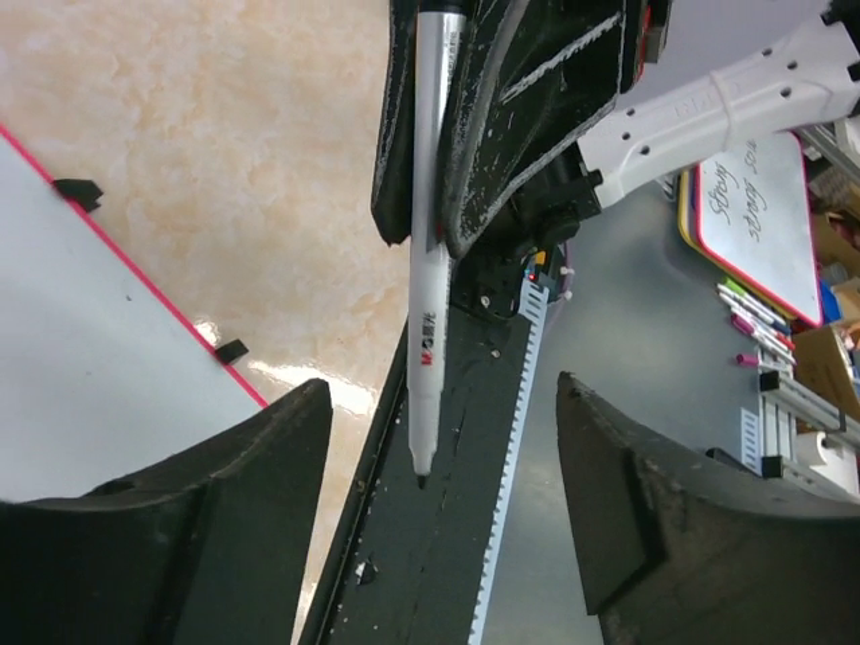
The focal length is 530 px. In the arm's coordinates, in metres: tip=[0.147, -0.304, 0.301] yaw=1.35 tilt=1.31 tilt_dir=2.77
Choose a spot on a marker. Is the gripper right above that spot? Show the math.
Marker: at (427, 270)
Spot straight below the gripper: (440, 390)
Error right in the image ≈ -0.017 m
Error up in the image ≈ 0.021 m
Image right, in the arm's axes = (cos(yaw), sin(yaw)) = (cos(1.35), sin(1.35)) = (0.219, 0.976)
Image up, in the arm's axes = (-sin(yaw), cos(yaw)) = (-0.976, 0.219)
Move = error right × image right + error up × image up = -0.017 × (0.219, 0.976) + 0.021 × (-0.976, 0.219) = (-0.024, -0.012) m
Target = tip + move = (0.147, -0.304) + (-0.024, -0.012) = (0.123, -0.316) m
Distance to move = √((-0.024)² + (-0.012)²) = 0.027 m
Lined up (within 0.02 m)? 0.027 ≥ 0.02, so no
